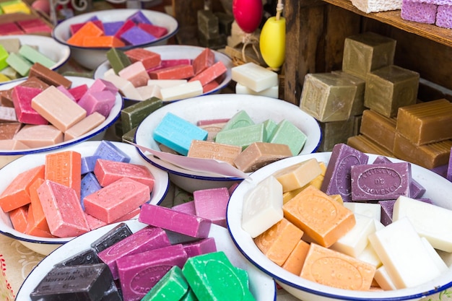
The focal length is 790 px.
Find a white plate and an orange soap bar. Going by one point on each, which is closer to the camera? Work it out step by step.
White plate: at (177, 55), depth ≈ 161.6 cm
Orange soap bar: at (336, 269), depth ≈ 95.5 cm
Comparison: 95.5 < 161.6
Answer: orange soap bar
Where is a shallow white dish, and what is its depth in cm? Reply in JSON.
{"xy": [219, 112], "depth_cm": 133.6}
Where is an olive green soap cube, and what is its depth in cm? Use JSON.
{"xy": [390, 89], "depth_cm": 117.9}
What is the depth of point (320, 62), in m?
1.304
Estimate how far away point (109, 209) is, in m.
1.081
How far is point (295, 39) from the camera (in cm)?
126.9
